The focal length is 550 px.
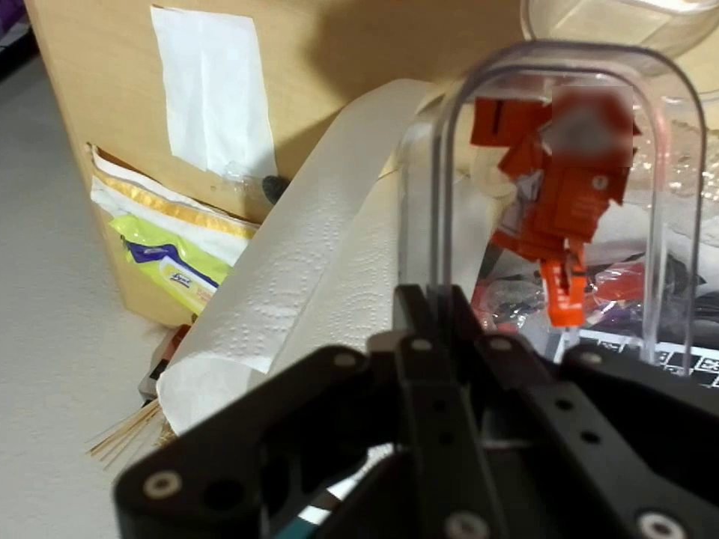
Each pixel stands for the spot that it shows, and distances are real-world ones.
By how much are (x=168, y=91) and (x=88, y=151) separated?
0.17 metres

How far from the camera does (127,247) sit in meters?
0.65

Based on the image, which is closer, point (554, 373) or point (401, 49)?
point (554, 373)

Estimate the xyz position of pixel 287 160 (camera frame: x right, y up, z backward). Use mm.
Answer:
(-70, 105, -524)

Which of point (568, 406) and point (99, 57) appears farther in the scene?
point (99, 57)

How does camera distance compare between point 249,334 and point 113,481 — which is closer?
point 249,334

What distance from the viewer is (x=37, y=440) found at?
0.74 metres

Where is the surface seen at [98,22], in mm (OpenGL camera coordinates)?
(-237, 224, -489)

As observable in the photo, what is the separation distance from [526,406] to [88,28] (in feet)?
1.79

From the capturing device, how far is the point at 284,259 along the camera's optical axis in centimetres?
28.9

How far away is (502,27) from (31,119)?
3.672 ft

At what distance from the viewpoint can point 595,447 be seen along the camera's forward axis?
88 millimetres

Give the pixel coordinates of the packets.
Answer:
[562,186]

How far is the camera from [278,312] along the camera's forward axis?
0.863 ft

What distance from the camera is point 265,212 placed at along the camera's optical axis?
58.6 centimetres

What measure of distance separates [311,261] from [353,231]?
44mm

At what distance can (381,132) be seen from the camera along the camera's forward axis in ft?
1.24

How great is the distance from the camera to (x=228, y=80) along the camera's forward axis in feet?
1.59
